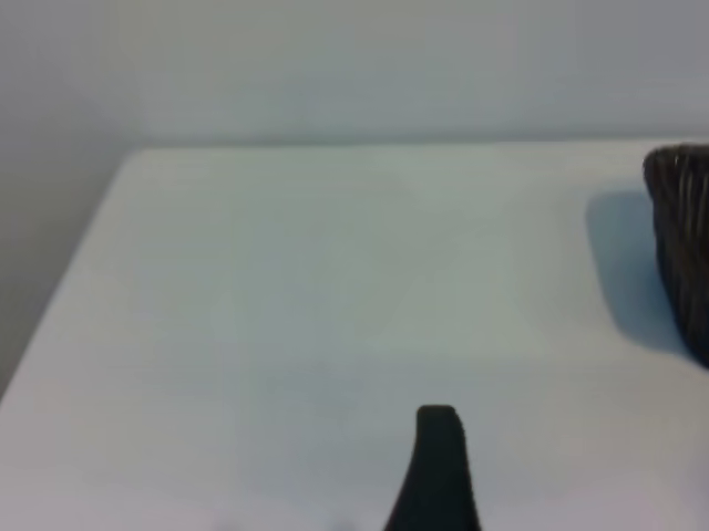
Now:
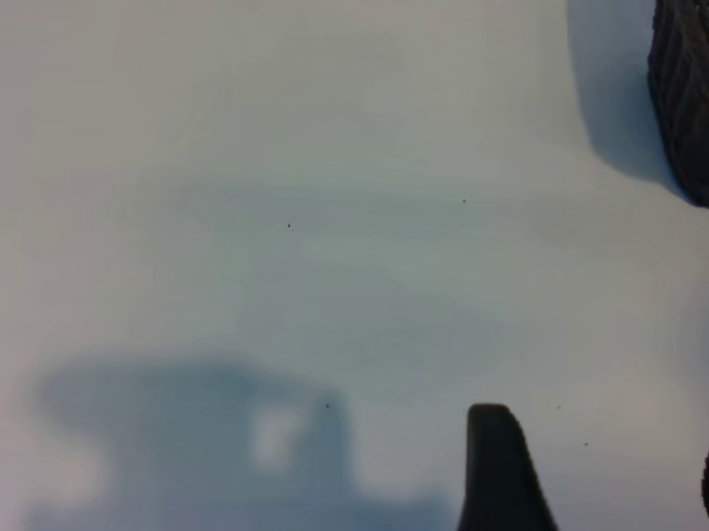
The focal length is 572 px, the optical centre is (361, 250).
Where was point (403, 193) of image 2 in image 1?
[445, 363]
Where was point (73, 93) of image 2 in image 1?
[207, 306]
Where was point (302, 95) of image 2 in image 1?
[366, 294]
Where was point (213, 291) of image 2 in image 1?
[310, 447]
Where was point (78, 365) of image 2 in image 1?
[219, 507]
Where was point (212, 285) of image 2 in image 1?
[309, 443]
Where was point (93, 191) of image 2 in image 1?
[223, 377]
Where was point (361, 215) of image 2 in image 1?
[414, 382]
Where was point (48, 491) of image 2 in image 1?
out of view
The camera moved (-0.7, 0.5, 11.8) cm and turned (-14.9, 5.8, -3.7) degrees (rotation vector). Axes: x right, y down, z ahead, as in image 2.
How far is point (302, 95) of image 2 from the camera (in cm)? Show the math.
Same point in image 1: (366, 294)
Lens distortion: small
With the camera's turn undone = (366, 294) rotated by (14.9, -5.8, 3.7) degrees = (309, 142)
Parallax in y = 142 - 95 = 47 px
Pixels from centre = 142 - 250 = -108 px
Depth = (focal length * move down - pixels from centre * move ahead) / parallax = (572 * 0.5 - (-108) * 11.8) / 47 = (286 - (-1274.4)) / 47 = 1560.4 / 47 = 33.2 cm
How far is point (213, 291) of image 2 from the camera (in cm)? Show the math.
Same point in image 1: (310, 447)
Lens distortion: small
With the camera's turn undone = (310, 447) rotated by (14.9, -5.8, 3.7) degrees = (247, 287)
Parallax in x = 247 - 213 = 34 px
Pixels from centre = 247 - 361 = -114 px
Depth = (focal length * move right - pixels from centre * move ahead) / parallax = (572 * (-0.7) - (-114) * 11.8) / 34 = (-400.4 - (-1345.2)) / 34 = 944.8 / 34 = 27.8 cm
